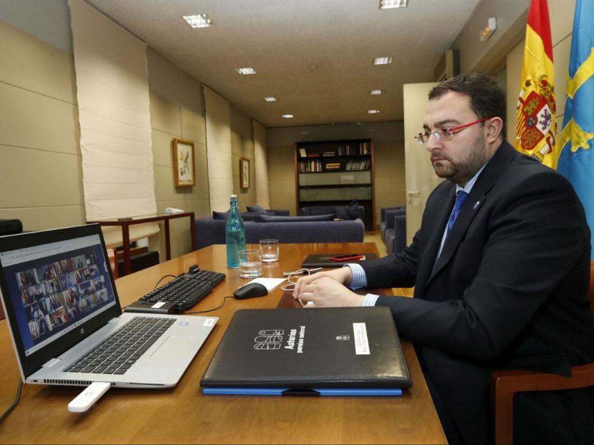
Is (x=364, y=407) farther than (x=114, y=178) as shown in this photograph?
No

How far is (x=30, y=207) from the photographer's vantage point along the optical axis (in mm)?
3074

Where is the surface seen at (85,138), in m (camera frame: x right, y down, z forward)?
(-1.99, -0.79, 3.61)

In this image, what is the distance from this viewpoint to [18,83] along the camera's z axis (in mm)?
2949

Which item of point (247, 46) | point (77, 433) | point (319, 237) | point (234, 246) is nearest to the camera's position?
point (77, 433)

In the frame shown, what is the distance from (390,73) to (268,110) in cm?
315

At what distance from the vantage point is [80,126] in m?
3.58

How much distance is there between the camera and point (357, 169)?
9.97 m

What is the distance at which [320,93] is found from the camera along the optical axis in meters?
6.97

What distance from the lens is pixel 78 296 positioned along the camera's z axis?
0.80 meters

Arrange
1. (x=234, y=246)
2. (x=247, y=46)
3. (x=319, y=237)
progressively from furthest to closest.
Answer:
(x=247, y=46) → (x=319, y=237) → (x=234, y=246)

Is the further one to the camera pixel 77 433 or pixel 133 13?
pixel 133 13

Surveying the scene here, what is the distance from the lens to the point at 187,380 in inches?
26.6

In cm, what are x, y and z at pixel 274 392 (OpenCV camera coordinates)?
(-4, 27, 61)

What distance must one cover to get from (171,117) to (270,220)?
2.20m

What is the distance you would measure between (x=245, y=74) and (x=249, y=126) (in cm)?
310

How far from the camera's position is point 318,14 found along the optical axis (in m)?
3.95

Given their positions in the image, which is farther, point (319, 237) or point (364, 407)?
point (319, 237)

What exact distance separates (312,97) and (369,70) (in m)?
1.68

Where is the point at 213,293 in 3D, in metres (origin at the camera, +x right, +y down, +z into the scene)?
(-0.27, 0.23, 1.23)

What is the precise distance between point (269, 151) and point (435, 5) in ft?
22.8

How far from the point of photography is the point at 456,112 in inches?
43.9

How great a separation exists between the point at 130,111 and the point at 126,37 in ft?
2.66
